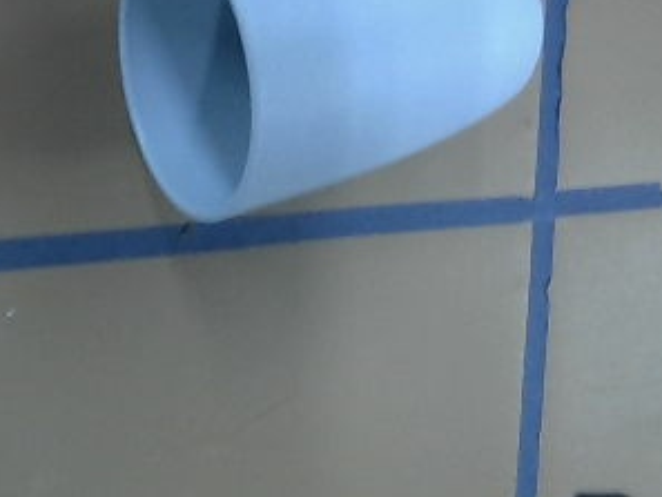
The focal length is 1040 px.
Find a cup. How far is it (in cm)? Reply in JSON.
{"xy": [302, 50], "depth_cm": 24.7}
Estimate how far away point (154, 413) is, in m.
0.337
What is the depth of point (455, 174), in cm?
36.0
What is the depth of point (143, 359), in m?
0.332
